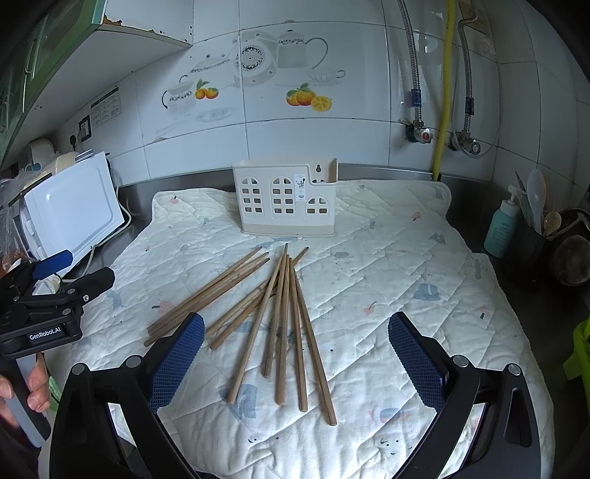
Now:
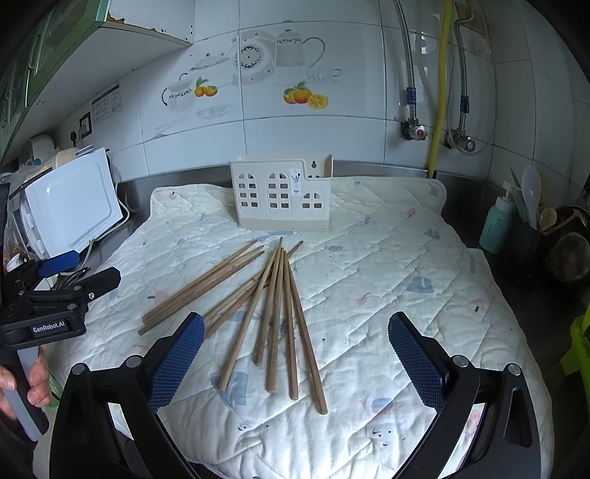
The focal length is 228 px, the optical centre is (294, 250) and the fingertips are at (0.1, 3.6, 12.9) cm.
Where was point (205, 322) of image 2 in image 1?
[211, 332]
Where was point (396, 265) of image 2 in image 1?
[402, 271]
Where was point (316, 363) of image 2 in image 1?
[324, 374]
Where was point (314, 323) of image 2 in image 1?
[322, 333]
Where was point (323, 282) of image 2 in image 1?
[330, 290]
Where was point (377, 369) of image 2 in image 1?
[384, 379]
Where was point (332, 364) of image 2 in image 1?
[340, 375]
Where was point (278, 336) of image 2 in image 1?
[286, 347]
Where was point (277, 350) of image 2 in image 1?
[285, 362]
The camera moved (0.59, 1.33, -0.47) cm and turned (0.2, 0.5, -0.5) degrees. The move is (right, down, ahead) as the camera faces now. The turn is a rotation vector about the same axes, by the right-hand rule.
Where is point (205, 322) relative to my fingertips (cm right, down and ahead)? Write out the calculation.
Same point in image 1: (211, 332)
Lens distortion: too large to triangulate
Depth by eye ≈ 25.7 cm
Right of the camera ≈ -11.0 cm
Down from the camera ≈ 8.9 cm
From the fingertips = (right, down, depth) - fingertips = (-11.0, 8.9, 25.7) - (0.1, 3.6, 12.9) = (-11.1, 5.3, 12.8) cm
Would the fingertips close on that exact spot? no
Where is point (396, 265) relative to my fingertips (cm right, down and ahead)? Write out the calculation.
Same point in image 1: (402, 271)
Lens distortion: small
With the camera's turn undone = (402, 271) rotated by (-0.2, -0.5, 0.5) degrees = (399, 273)
Parallax in y = 273 - 265 = 8 px, too small to triangulate
Depth by eye ≈ 33.8 cm
Right of the camera ≈ 16.4 cm
Down from the camera ≈ 2.3 cm
From the fingertips = (right, down, depth) - fingertips = (16.4, 2.3, 33.8) - (0.1, 3.6, 12.9) = (16.3, -1.3, 20.9) cm
Would the fingertips close on that exact spot? no
